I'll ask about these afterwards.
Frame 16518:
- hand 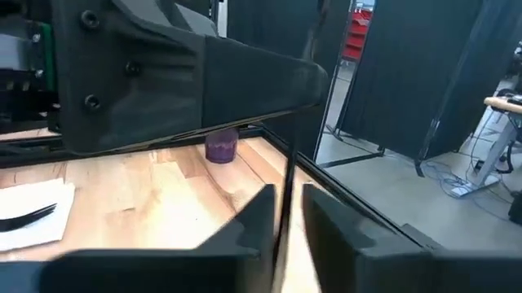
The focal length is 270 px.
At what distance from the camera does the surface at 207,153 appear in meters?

0.52 m

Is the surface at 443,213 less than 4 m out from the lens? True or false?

true

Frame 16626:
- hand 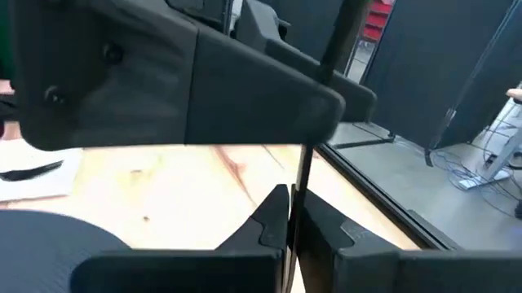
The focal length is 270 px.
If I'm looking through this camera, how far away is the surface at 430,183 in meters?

2.06 m

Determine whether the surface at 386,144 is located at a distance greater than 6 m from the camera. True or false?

false

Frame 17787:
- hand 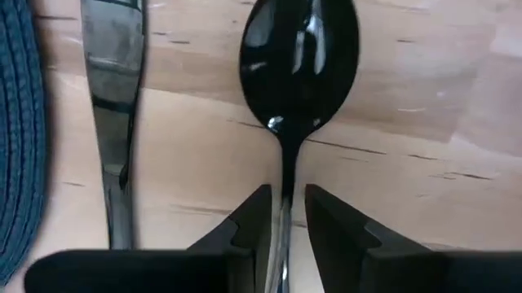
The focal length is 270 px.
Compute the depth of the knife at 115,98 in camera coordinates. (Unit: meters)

0.10 m

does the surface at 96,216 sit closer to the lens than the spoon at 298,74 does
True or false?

false

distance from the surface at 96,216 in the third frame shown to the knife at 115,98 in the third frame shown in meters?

0.05 m

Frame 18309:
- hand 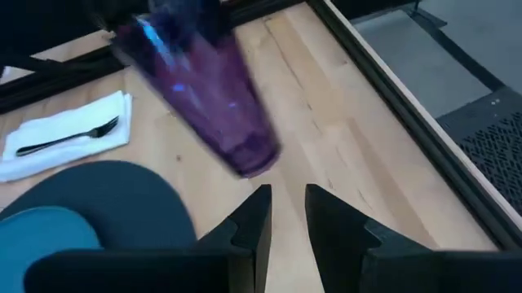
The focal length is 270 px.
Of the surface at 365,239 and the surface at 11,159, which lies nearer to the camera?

the surface at 365,239

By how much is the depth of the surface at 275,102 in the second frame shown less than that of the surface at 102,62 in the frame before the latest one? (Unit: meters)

0.03 m

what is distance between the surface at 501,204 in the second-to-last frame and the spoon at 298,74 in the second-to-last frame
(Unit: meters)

0.10 m

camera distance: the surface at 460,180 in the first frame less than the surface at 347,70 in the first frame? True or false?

true

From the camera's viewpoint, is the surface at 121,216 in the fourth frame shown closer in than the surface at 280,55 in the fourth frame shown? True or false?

true

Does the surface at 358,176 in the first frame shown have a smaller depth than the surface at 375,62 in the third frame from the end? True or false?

true

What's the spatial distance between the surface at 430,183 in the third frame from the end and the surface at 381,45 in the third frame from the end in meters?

1.37 m

